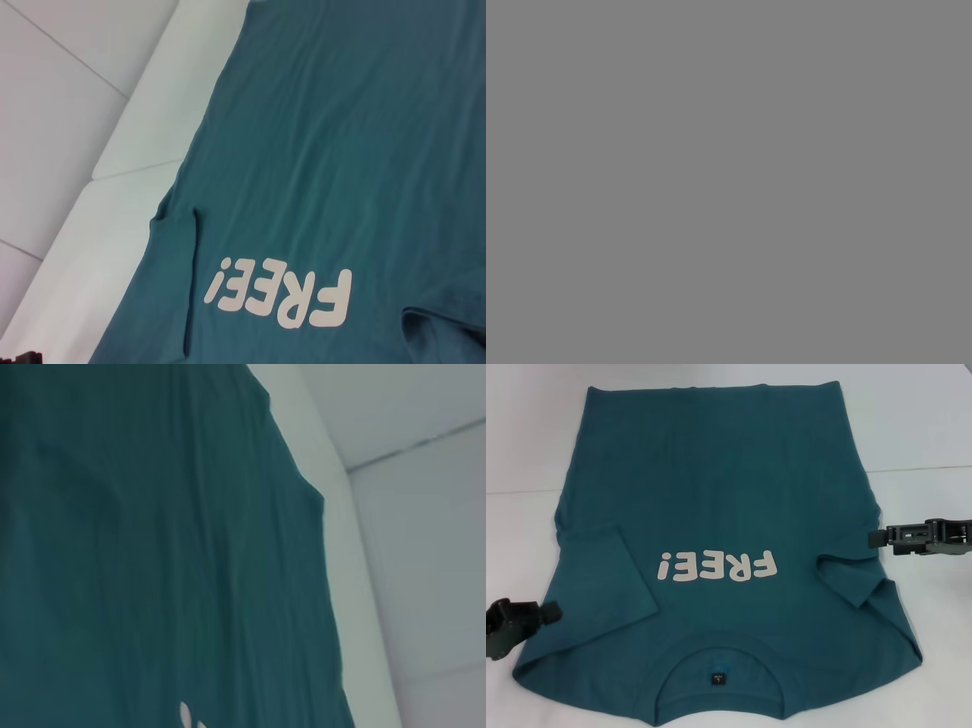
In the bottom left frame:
what depth is the spot at (304,380) at 115.4 cm
what depth is the shirt at pixel (130,595) at 35.4 cm
what depth is the spot at (330,510) at 102.1 cm
what depth is the spot at (217,705) at 42.0 cm
what depth is the spot at (469,676) at 105.0 cm
